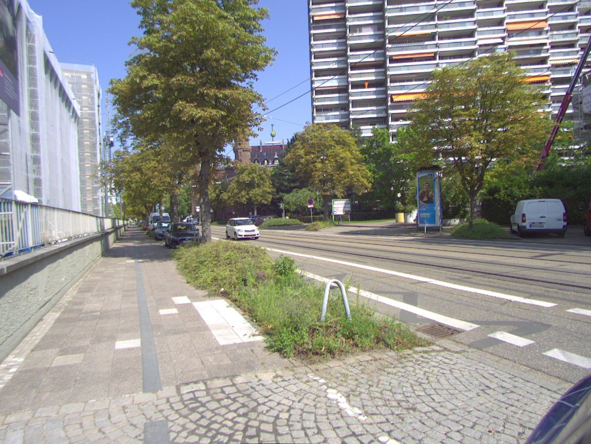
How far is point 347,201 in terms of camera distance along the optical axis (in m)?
49.3

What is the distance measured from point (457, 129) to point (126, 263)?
19.0 meters

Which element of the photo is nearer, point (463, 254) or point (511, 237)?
point (463, 254)

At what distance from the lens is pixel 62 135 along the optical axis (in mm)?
50466

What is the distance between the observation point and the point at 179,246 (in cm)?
1335

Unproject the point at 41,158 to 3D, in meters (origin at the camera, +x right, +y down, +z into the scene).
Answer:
(-24.43, -5.87, 33.81)

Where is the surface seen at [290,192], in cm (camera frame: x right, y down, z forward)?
(-87, -428, 5538)

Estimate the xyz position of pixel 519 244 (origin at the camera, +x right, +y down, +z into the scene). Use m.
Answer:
(8.40, 0.79, 14.29)

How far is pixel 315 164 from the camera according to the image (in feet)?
116

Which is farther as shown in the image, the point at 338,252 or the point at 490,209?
the point at 490,209

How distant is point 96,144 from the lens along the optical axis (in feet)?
213

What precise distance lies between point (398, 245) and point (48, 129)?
4444 centimetres

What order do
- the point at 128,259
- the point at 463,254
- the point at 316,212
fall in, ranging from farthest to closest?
the point at 316,212 > the point at 128,259 > the point at 463,254

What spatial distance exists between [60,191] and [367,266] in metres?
50.0

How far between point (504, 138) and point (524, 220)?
19.9 ft

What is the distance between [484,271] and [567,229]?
49.9 ft

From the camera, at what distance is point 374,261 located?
1087cm

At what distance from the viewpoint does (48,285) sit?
5.75 m

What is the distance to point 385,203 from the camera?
5344 centimetres

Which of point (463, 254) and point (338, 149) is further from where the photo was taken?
point (338, 149)

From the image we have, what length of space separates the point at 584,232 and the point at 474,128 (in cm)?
717

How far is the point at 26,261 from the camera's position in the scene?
4.63m

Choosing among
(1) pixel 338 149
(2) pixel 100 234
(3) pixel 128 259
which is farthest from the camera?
(1) pixel 338 149
